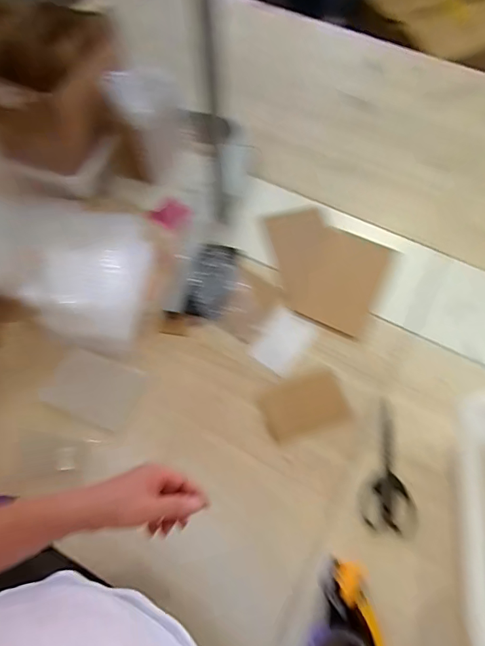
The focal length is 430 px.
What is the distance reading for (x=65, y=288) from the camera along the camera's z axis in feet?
2.42

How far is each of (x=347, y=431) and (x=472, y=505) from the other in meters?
0.21

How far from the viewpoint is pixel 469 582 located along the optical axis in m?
0.60

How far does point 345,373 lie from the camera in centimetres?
76.8

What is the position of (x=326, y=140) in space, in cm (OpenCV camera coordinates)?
(20.0, -43.7, 102.0)

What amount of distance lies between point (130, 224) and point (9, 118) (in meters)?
0.31

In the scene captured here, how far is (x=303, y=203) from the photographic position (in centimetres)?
91.7

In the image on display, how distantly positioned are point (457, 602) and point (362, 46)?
121.1 centimetres

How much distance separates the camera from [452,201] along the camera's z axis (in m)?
0.99

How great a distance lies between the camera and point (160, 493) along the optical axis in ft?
1.70

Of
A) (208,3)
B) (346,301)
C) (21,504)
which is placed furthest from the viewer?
(208,3)

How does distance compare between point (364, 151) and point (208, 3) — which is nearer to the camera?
point (364, 151)

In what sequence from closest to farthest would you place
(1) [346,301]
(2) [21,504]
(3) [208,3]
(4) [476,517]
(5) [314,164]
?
(2) [21,504] < (4) [476,517] < (1) [346,301] < (5) [314,164] < (3) [208,3]

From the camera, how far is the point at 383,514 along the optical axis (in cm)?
66.7

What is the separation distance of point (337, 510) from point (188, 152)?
31.07 inches

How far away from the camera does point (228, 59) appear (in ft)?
3.46

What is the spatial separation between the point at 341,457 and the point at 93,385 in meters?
0.44

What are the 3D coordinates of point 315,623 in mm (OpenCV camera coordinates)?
(101, 414, 588)

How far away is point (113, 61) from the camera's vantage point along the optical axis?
2.734ft

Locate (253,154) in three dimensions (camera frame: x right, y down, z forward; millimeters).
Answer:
(25, -373, 948)

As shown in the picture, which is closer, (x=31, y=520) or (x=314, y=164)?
(x=31, y=520)

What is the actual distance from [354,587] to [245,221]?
2.216ft
